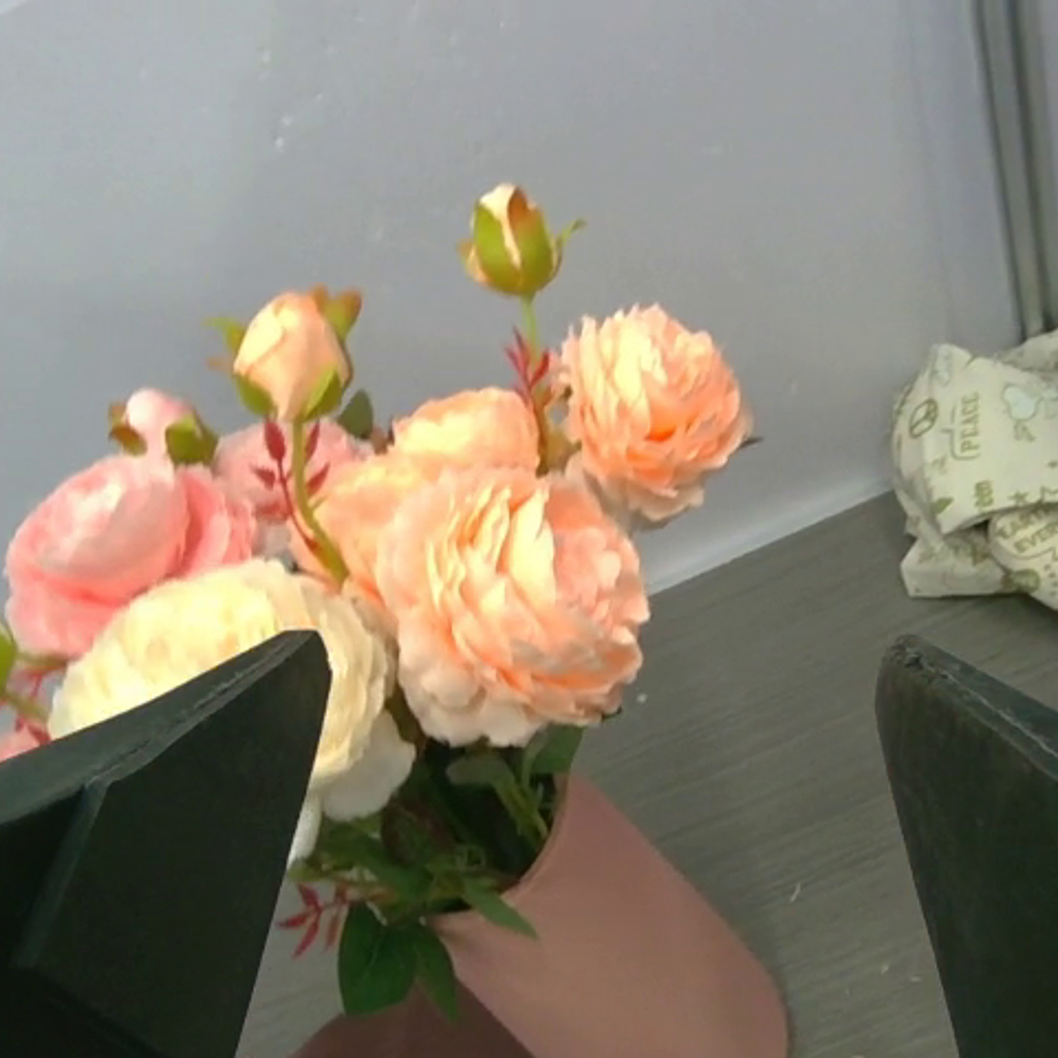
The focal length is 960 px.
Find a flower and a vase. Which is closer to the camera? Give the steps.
Flower: at (510, 574), depth ≈ 22.6 cm
Vase: at (640, 981), depth ≈ 41.0 cm
Comparison: 22.6 < 41.0
Closer to the camera: flower
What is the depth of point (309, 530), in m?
0.250
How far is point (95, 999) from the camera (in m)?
0.085
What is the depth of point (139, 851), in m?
0.093
